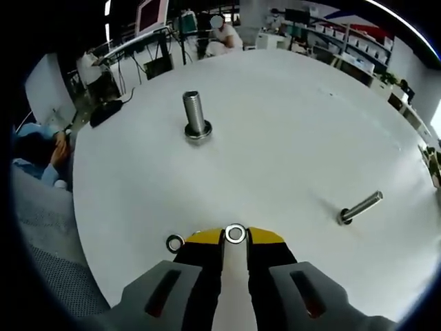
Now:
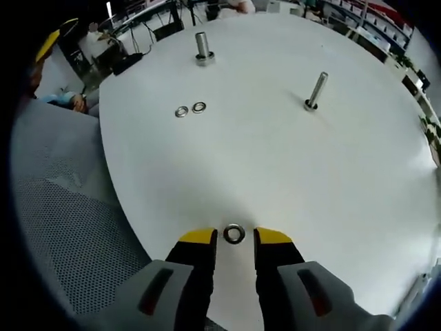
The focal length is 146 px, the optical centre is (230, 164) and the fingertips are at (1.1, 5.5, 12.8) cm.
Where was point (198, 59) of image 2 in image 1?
[188, 135]
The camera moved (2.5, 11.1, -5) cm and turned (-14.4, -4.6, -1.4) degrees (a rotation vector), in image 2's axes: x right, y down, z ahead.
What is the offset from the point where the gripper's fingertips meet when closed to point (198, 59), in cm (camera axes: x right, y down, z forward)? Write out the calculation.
Match in image 1: (188, 135)
Lens distortion: too large to triangulate
Depth by eye: about 21.0 cm
Right of the camera: about -5.8 cm
Down from the camera: about -18.9 cm
Offset = (right, down, depth) - fingertips = (-5.8, -18.9, 21.0) - (1.1, 5.5, 12.8) = (-6.9, -24.4, 8.2) cm
Is that point where the fingertips would close? no
